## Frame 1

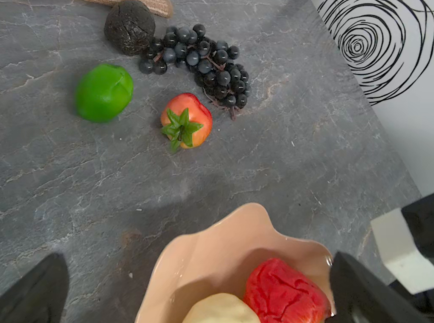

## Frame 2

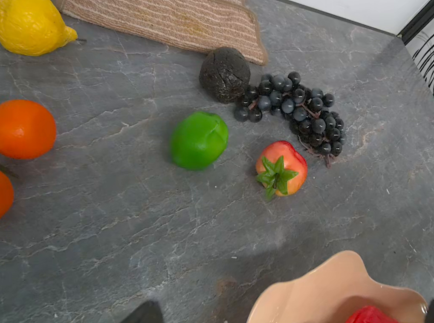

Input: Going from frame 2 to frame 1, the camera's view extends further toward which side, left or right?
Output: Right.
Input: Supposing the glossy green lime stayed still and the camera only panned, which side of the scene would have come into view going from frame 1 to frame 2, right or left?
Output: Left.
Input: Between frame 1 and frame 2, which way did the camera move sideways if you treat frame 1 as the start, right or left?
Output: Left.
